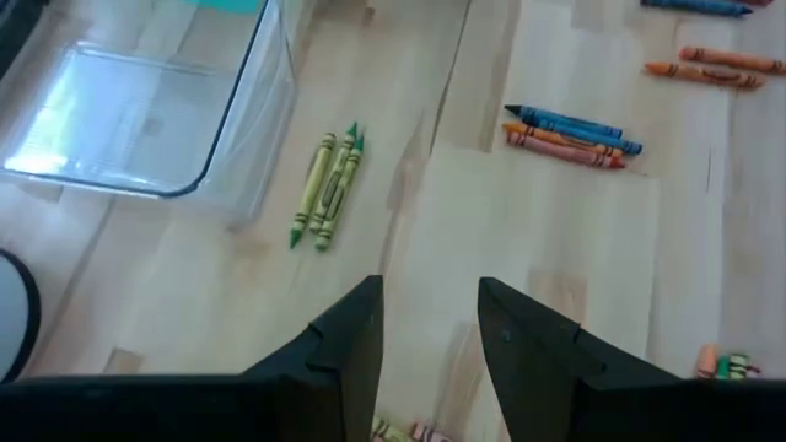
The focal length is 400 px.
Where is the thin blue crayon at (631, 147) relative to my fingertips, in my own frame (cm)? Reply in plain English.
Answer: To get to the thin blue crayon at (631, 147): 16.9 cm right, 0.8 cm up and 20.7 cm forward.
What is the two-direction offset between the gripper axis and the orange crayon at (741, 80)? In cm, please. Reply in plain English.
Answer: The alignment correction needed for the orange crayon at (741, 80) in the end effector's frame is 26.8 cm right and 5.6 cm up.
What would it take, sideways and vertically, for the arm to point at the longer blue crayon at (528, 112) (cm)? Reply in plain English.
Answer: 9.2 cm right and 3.2 cm up to line up with the longer blue crayon at (528, 112).
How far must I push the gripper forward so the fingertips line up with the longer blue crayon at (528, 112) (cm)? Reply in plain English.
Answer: 22.5 cm from the fingertips.
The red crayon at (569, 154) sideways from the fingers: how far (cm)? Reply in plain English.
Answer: That's 12.0 cm right.
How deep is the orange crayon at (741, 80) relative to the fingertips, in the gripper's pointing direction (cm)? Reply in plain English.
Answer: About 24.4 cm.
